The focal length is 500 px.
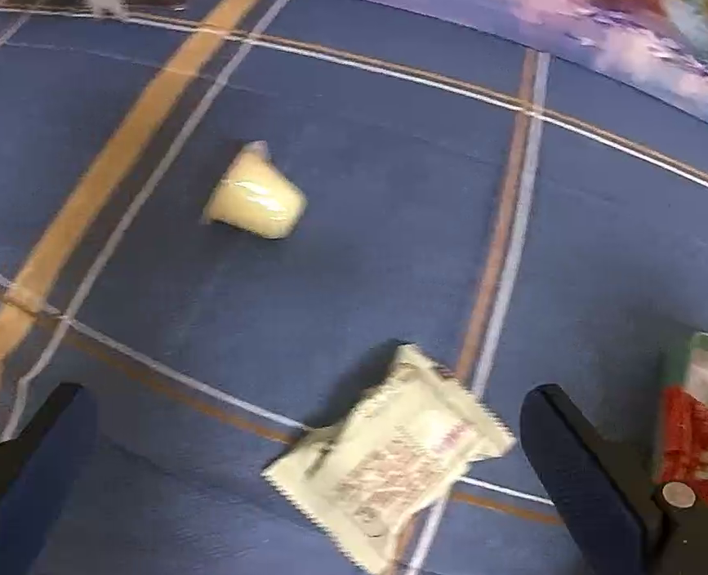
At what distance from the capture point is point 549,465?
0.097 m

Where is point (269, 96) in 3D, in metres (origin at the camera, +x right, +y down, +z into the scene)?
(-0.052, -0.119, 0.295)

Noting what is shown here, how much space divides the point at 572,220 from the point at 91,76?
1.102ft

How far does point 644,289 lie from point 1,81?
47.7 centimetres

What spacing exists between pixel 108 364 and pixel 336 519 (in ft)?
0.425

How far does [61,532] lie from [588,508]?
0.723 ft

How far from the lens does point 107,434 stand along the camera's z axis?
0.209 metres

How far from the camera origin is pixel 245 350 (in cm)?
23.0

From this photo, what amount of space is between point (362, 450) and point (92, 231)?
18.6cm

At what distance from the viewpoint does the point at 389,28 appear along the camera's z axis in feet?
1.077

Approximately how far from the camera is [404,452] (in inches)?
7.74

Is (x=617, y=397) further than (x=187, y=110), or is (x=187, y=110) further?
(x=187, y=110)

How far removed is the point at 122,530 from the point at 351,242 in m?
0.180

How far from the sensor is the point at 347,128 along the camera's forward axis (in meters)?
0.286

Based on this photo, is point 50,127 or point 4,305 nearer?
point 4,305

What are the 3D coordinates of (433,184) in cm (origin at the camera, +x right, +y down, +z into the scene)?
(4.4, -5.6, 27.3)

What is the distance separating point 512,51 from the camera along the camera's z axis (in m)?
0.324

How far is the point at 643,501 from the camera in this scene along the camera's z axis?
70 mm

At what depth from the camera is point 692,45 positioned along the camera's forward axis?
271 millimetres

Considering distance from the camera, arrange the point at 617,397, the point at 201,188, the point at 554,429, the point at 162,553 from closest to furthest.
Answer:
the point at 554,429 < the point at 162,553 < the point at 617,397 < the point at 201,188

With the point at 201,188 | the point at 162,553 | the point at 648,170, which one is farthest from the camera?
the point at 648,170

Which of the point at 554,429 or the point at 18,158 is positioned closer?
the point at 554,429

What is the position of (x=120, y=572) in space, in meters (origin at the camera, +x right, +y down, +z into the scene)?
(-0.100, 0.132, 0.183)
